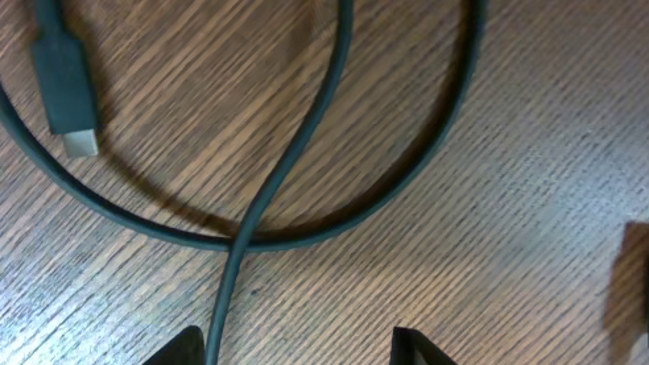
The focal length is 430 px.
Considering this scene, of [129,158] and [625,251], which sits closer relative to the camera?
[129,158]

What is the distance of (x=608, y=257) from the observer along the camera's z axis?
139 millimetres

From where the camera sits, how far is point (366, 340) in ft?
0.43

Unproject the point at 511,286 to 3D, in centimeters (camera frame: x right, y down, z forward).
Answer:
(5.8, 3.3, 13.6)

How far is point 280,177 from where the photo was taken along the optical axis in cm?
11.9

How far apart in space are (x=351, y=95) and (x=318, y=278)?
5.4cm

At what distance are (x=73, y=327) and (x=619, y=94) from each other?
0.17 metres

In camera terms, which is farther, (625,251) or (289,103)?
(625,251)

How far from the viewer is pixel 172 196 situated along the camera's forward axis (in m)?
0.12

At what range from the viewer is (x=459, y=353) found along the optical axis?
0.14 metres

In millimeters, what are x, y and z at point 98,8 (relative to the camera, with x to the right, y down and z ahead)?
(-58, -45, 108)

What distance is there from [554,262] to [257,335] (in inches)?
3.75

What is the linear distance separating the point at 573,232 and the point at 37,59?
16.1 cm

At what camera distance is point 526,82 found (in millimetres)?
126

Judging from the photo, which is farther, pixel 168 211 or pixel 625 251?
pixel 625 251

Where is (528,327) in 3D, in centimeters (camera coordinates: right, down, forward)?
(6.5, 4.7, 13.9)

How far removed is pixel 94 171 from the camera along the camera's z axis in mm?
114

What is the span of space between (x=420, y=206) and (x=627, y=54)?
0.245ft

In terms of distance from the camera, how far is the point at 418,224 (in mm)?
129

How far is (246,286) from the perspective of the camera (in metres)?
0.12

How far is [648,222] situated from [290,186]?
114mm
